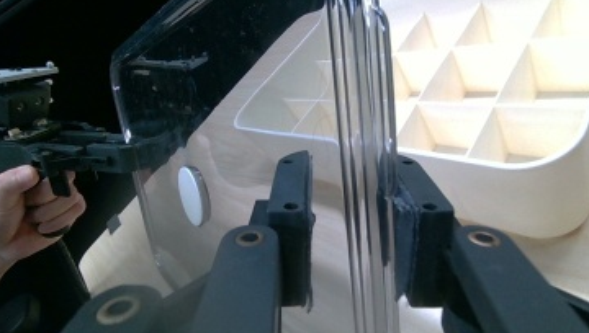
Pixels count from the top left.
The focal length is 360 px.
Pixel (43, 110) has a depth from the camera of 341mm.
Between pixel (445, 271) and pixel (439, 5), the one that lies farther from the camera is pixel (439, 5).
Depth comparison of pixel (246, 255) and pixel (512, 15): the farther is pixel (512, 15).
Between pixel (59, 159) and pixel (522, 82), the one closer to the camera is pixel (522, 82).
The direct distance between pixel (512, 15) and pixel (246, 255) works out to 328mm.
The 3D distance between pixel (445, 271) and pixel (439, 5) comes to 325mm.
